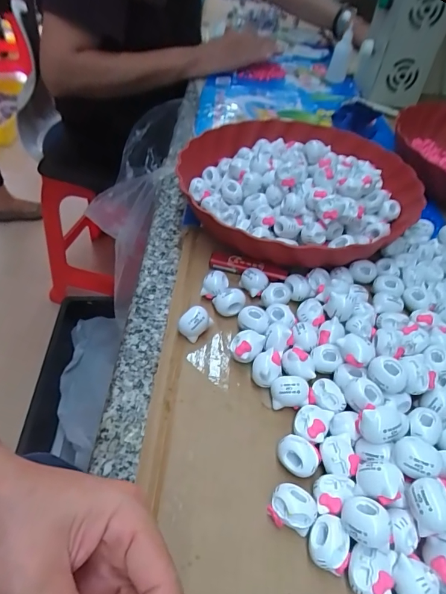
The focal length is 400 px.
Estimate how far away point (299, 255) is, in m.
0.385
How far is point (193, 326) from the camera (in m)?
0.309
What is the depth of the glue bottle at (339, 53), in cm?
77.6
